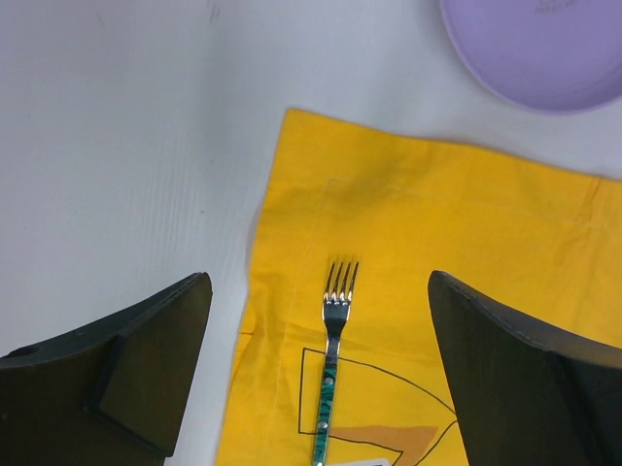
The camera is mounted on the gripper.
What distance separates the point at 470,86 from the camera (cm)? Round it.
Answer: 30 centimetres.
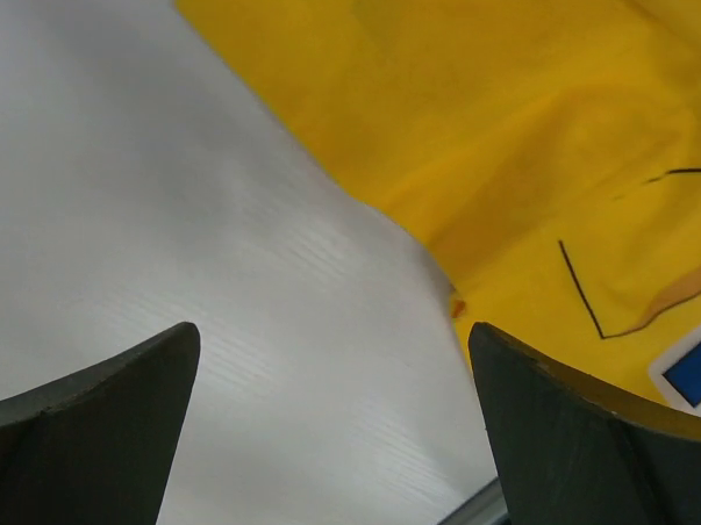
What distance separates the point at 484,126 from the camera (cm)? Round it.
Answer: 19 centimetres.
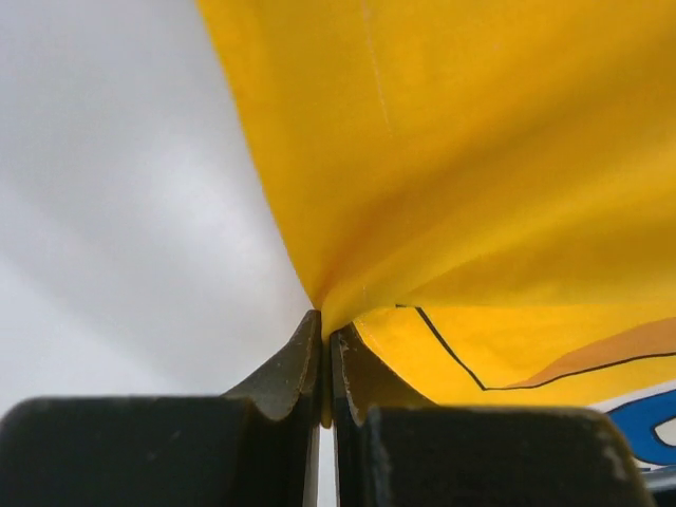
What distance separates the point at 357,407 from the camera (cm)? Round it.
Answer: 7 centimetres.
